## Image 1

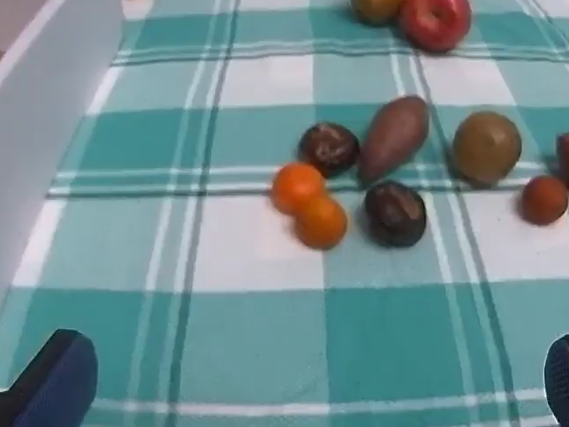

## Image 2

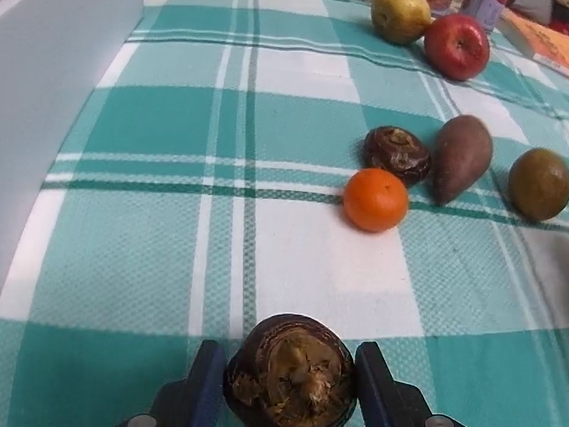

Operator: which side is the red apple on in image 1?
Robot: Right
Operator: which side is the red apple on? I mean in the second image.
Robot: Right
